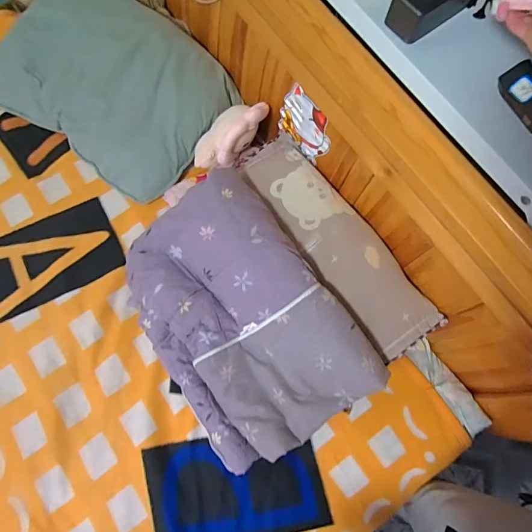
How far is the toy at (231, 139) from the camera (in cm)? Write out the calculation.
Endpoints: (260, 102), (204, 169)
True size: about 18.7 cm
Size in the image = sqrt((260 - 204)^2 + (169 - 102)^2) = 87 px
Focal length: about 390 px
Depth = focal length * true size / size in the image = 390 * 18.7 / 87 = 83.8 cm
